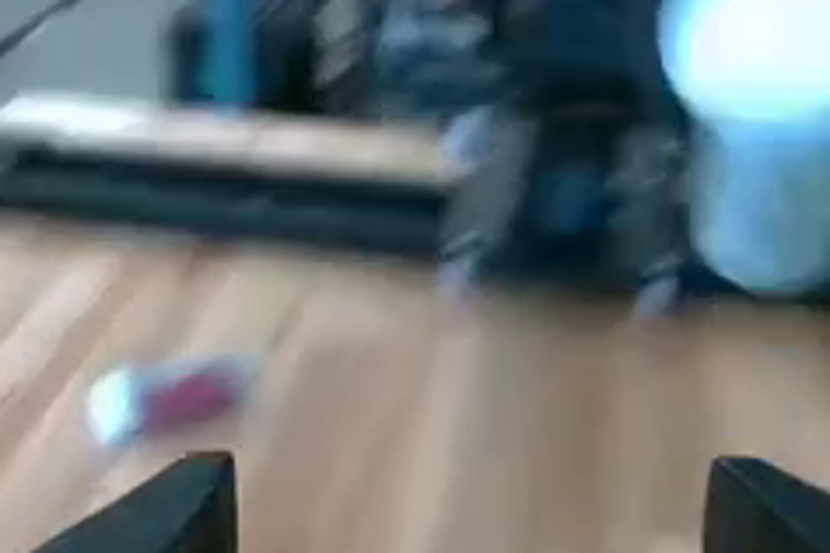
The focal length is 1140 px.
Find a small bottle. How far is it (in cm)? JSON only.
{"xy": [159, 397], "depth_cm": 49.2}
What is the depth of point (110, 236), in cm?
65.2
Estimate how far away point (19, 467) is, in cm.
47.1
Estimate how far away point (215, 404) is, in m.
0.508
